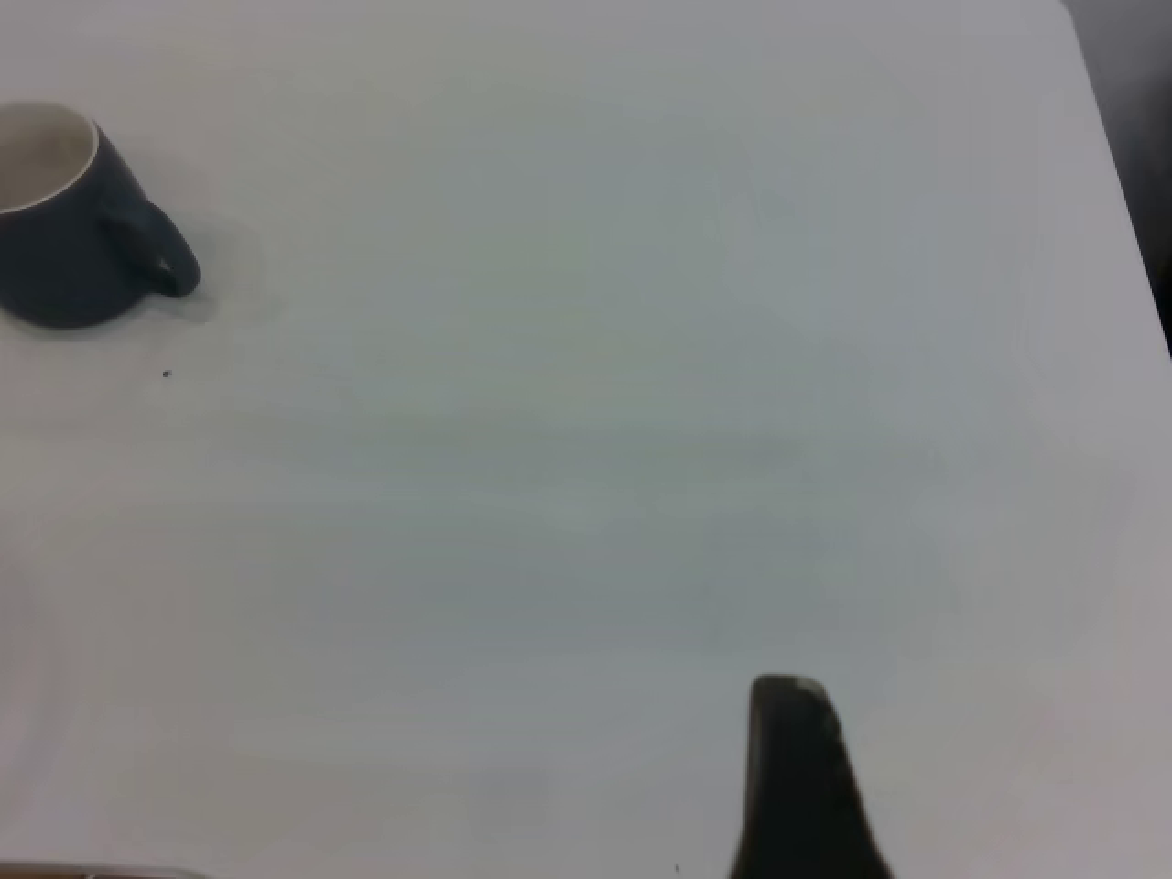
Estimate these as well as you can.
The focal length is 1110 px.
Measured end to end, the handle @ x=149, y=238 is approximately 2.3 in.
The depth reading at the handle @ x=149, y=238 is 21.9 in.
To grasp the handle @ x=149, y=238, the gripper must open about 1.1 in.
